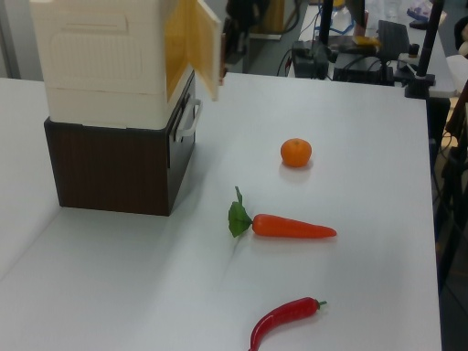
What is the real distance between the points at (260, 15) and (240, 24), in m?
0.038
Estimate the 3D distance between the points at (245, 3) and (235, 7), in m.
0.022
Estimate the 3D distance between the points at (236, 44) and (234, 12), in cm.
6.3
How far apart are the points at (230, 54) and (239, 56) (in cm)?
1.8
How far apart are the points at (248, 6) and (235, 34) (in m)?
0.061
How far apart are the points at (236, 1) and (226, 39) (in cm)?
9.4
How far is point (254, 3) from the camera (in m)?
1.025
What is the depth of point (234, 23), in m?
1.076
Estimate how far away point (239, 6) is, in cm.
101.9
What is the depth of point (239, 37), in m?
1.050
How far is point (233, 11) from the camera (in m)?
1.030
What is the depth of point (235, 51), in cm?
104.7
